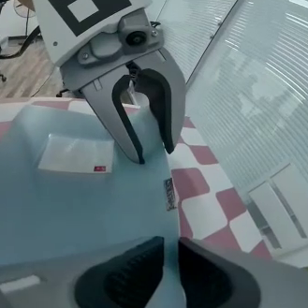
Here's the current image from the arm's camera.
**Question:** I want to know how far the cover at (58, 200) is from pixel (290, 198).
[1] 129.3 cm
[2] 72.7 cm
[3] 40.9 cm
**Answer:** 2

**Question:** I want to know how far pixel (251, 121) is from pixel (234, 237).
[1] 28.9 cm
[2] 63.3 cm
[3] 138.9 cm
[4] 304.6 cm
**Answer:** 2

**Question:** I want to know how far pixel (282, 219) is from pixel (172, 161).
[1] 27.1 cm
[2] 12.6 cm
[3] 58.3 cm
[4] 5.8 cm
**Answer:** 3

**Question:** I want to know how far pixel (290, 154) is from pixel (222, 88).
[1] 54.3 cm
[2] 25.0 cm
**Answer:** 1

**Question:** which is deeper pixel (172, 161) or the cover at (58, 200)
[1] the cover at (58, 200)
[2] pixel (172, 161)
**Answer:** 2

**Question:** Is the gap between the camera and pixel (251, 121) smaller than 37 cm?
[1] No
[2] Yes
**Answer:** 1

